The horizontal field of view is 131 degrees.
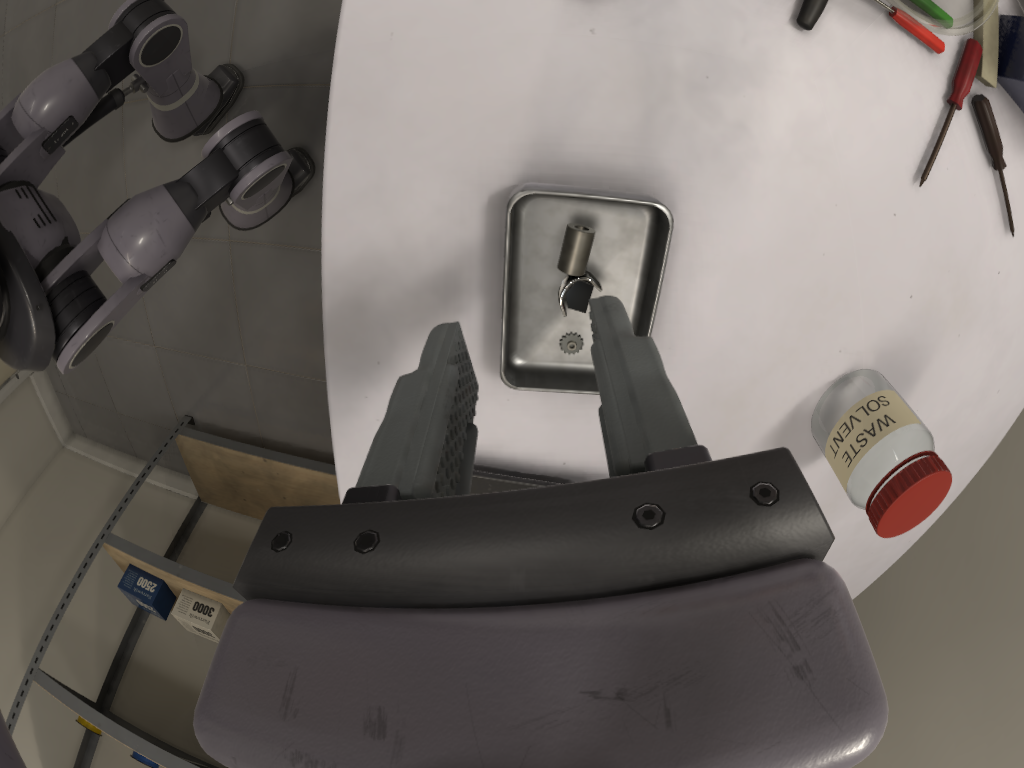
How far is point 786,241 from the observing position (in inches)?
8.95

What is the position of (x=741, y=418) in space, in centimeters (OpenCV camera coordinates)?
(17.3, 2.6, 30.7)

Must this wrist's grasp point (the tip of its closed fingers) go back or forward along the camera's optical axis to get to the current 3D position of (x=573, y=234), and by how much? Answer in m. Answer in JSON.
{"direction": "forward", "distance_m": 0.067}

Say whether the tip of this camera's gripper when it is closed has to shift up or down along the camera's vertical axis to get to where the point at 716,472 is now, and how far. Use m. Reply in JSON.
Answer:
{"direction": "down", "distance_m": 0.027}

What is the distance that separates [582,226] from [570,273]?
0.087 ft

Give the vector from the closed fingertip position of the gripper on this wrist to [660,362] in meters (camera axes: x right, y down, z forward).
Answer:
(0.030, 0.008, -0.048)

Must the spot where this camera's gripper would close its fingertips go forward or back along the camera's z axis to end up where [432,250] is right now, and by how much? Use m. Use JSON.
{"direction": "forward", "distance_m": 0.093}

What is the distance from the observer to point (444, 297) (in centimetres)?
26.3

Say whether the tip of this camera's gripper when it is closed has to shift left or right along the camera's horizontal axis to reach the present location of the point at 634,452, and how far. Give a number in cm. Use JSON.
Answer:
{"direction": "right", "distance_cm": 1.7}

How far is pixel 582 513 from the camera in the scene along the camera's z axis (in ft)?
0.204

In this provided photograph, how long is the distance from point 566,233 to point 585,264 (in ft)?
0.064

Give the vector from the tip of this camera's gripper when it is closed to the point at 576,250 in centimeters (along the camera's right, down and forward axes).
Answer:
(2.7, -5.6, 7.1)

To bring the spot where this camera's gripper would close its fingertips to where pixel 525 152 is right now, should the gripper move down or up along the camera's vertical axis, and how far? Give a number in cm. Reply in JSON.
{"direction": "up", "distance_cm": 10.7}

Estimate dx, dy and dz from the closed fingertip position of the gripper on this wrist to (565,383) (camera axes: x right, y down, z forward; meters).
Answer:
(0.026, 0.013, 0.120)

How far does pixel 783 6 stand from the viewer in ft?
0.479

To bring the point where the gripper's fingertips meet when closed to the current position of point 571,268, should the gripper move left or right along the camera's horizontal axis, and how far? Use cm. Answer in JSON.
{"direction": "right", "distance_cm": 2.5}

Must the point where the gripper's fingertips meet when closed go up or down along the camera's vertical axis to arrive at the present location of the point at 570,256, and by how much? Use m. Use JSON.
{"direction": "up", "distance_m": 0.053}

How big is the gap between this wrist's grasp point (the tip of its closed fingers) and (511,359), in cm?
12.8

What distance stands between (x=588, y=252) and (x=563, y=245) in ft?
0.045

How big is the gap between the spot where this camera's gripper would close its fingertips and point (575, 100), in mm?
139
